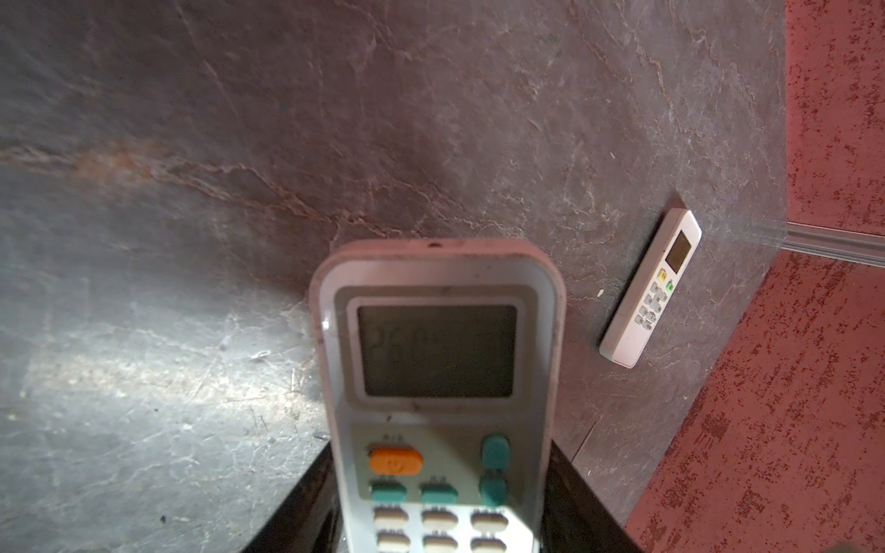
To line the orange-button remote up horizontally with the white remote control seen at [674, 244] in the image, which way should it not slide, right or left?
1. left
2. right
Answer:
1
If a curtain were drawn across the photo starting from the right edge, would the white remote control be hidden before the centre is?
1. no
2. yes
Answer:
2
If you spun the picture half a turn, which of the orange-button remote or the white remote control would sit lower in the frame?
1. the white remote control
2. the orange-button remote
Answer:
1
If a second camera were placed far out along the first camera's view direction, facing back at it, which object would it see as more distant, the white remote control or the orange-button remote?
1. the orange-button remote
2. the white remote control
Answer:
1
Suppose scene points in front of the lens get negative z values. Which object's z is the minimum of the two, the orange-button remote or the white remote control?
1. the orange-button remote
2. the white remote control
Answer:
2
